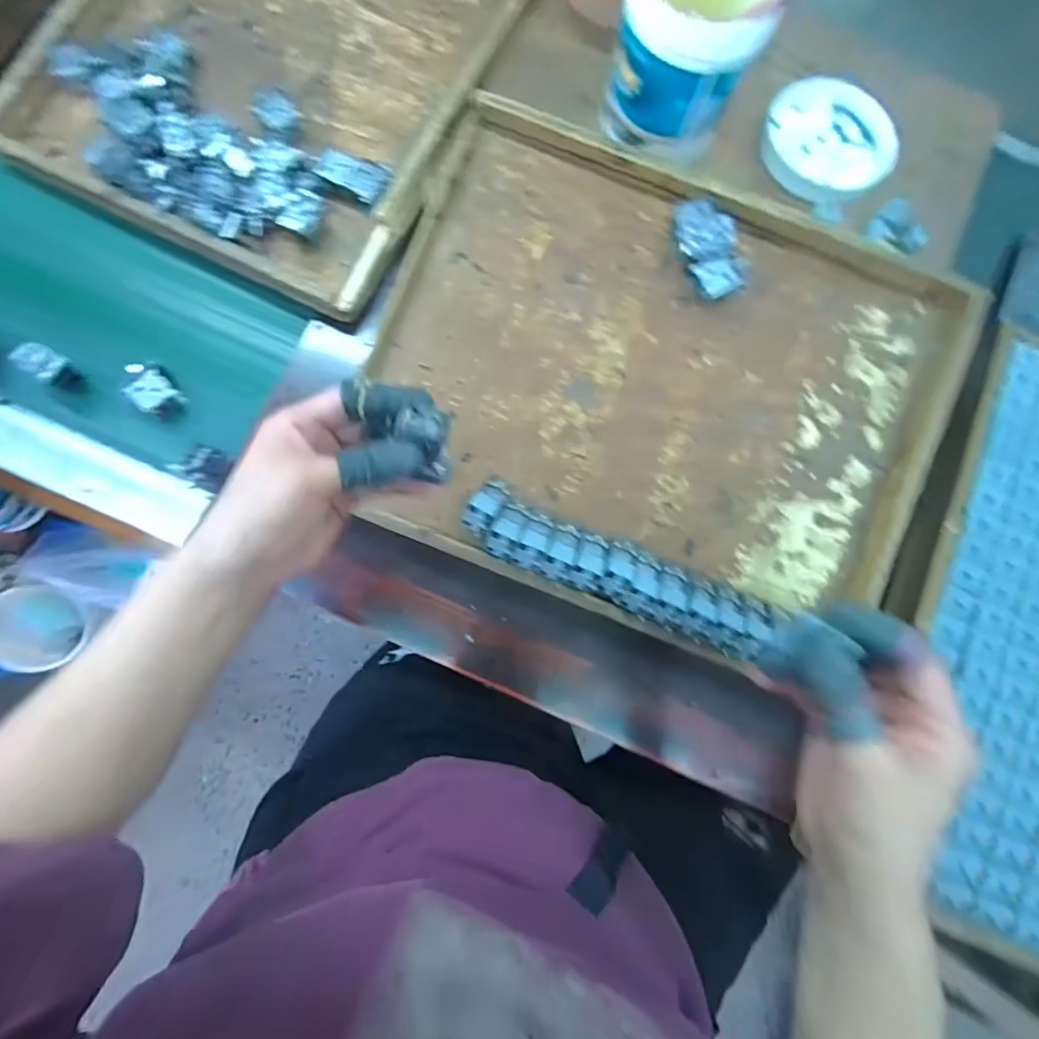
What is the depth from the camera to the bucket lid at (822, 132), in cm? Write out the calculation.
Edges: (760, 139), (899, 139)
Actual span across the view ≈ 14.1 cm
Span in the image = 899 - 760 = 139 px
Focal length ≈ 530 px
Depth = focal length × actual span / span in the image = 530 × 14.1 / 139 = 53.8 cm
